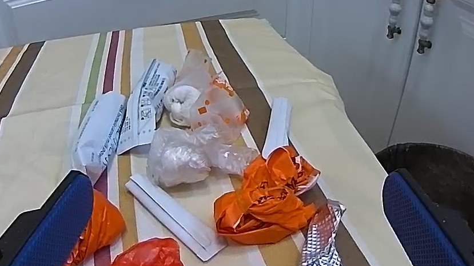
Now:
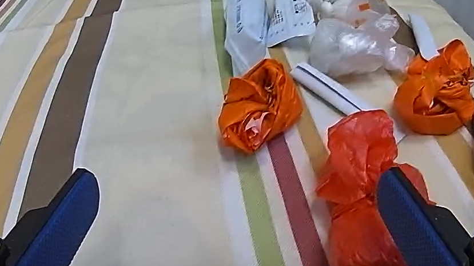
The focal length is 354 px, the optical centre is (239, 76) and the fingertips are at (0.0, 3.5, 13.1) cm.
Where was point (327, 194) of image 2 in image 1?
out of view
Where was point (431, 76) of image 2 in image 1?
[241, 193]
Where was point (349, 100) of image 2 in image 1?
[169, 214]
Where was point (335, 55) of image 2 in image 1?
[160, 169]
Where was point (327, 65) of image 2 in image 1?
[156, 178]
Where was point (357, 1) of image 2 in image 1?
[198, 103]
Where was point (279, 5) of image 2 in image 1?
[128, 112]
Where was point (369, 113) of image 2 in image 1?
[150, 244]
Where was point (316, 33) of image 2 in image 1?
[152, 143]
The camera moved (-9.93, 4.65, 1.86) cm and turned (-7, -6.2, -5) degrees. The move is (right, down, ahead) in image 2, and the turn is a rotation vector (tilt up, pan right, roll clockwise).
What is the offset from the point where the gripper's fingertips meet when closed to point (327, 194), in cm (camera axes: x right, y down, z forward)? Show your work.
In image 1: out of view, so can't triangulate
Estimated depth ≈ 14.9 cm
Right of the camera ≈ 3.9 cm
Down from the camera ≈ 5.3 cm
From the fingertips = (right, down, depth) − fingertips = (3.9, 5.3, 14.9) − (0.0, 3.5, 13.1) = (3.9, 1.8, 1.8) cm
Is that point where the fingertips would close? no
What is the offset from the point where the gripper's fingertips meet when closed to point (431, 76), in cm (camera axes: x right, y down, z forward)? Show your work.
In image 1: (241, 193)
Lens distortion: too large to triangulate
Estimated depth ≈ 19.6 cm
Right of the camera ≈ 11.9 cm
Down from the camera ≈ 0.0 cm
From the fingertips = (right, down, depth) − fingertips = (11.9, 0.0, 19.6) − (0.0, 3.5, 13.1) = (11.9, -3.5, 6.5) cm
Is that point where the fingertips would close? no
